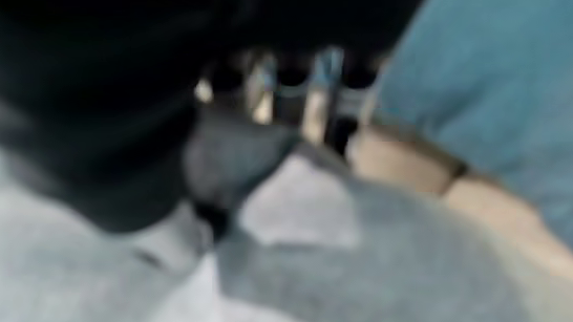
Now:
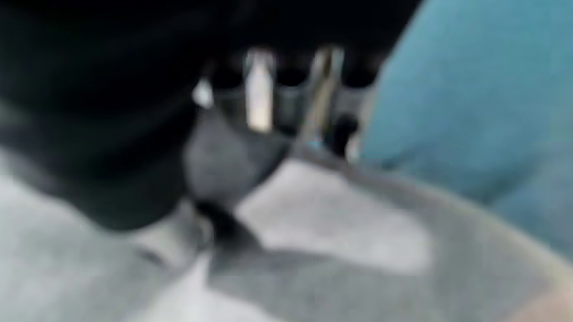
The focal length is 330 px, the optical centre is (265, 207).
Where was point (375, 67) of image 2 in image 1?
on the gripper
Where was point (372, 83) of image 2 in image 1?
on the gripper
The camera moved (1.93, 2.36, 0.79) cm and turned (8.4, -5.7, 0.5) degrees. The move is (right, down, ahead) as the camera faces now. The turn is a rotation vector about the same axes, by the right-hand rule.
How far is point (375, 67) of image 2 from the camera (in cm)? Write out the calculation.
Same point in image 1: it moves with the camera, so can't triangulate
Depth by eye ≈ 12.7 cm
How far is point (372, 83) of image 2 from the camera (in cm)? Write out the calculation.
Same point in image 1: it moves with the camera, so can't triangulate
Depth by eye ≈ 13.7 cm
